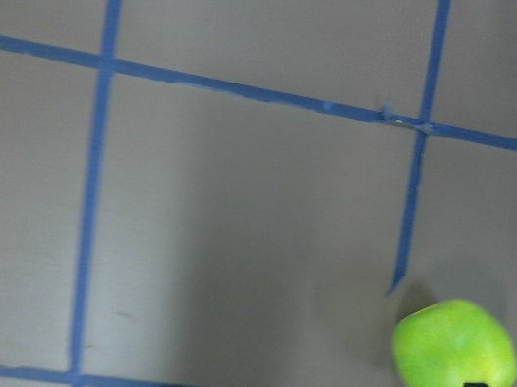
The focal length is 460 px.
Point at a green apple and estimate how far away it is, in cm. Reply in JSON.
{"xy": [449, 346], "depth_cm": 32.9}
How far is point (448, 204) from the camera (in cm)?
37.4
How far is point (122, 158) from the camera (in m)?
0.343
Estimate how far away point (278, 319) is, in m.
0.364
